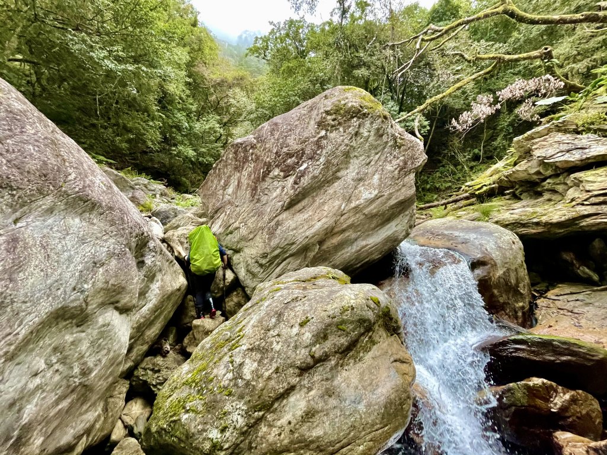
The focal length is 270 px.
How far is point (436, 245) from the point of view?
9.80 m

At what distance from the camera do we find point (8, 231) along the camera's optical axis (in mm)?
3176

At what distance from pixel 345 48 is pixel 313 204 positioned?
1773cm

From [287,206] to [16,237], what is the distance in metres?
4.72

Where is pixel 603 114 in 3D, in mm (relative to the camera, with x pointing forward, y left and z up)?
(10203, -11476, 4325)

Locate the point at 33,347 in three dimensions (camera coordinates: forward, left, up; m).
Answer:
(3.19, 3.23, -1.44)

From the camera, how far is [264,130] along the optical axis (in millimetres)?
7465

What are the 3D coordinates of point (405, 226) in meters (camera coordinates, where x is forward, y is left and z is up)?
(8.37, -3.21, 0.03)

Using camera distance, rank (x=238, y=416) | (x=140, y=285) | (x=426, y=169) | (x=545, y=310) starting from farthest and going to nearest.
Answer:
1. (x=426, y=169)
2. (x=545, y=310)
3. (x=140, y=285)
4. (x=238, y=416)

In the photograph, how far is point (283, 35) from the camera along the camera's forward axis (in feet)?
78.0

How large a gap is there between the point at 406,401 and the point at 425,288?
4532 mm

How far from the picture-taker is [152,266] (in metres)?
5.32

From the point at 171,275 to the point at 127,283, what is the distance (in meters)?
1.58

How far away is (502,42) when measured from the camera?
19.8 m

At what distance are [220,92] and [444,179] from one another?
22371 millimetres

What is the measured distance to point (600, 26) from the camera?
14.9 metres

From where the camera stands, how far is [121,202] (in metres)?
4.85

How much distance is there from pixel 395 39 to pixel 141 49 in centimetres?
1646

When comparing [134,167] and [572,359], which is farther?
[134,167]

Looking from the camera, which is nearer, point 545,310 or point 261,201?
point 261,201

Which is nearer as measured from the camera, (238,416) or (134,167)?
(238,416)

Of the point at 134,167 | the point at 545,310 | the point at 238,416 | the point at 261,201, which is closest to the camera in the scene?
the point at 238,416

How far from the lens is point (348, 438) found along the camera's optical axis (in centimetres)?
361
